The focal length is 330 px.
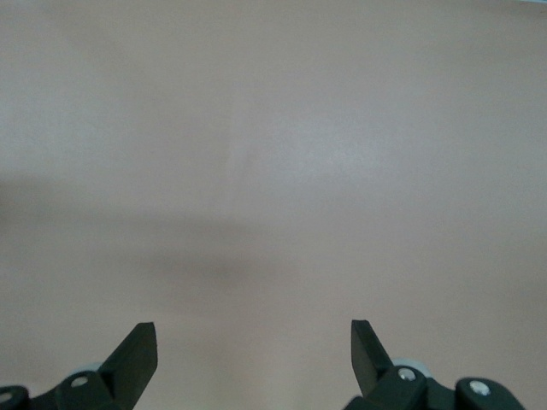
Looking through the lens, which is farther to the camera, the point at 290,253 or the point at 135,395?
the point at 290,253

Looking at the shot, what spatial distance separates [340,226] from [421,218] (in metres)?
0.162

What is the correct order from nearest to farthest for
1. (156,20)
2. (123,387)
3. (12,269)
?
1. (123,387)
2. (156,20)
3. (12,269)

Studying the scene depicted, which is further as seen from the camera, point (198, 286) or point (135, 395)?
point (198, 286)

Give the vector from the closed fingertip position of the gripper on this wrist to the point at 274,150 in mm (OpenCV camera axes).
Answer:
(9, -168, 482)

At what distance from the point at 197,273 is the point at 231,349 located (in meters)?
0.175

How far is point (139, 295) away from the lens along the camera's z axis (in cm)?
67.4

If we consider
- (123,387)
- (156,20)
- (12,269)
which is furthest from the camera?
(12,269)

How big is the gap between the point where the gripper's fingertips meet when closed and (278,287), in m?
0.517

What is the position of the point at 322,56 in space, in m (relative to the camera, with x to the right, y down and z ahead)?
(0.089, -0.285, 0.628)

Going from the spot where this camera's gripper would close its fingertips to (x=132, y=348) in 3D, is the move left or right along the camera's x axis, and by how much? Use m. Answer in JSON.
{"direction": "left", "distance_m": 0.044}

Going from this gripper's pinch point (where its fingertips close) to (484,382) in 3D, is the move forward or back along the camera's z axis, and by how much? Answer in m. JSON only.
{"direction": "back", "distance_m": 0.069}

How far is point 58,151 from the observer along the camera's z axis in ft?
2.134

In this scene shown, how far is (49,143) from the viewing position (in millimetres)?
649

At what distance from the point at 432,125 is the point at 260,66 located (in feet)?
1.157

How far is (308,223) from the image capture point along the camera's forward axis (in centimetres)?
65.8

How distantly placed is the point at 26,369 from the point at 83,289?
0.219 metres

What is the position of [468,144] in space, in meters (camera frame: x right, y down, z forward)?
(0.376, -0.120, 0.640)

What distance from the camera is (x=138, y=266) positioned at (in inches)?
26.32

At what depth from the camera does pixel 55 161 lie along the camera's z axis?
65.2 cm

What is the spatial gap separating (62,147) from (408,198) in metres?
0.692

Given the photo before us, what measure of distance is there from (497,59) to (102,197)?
0.812 meters

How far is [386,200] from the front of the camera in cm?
65.1

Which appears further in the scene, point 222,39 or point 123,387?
point 222,39

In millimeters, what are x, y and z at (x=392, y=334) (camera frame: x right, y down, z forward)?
(240, 263, 675)

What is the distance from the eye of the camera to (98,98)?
64.0 centimetres

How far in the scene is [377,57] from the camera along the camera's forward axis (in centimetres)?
62.7
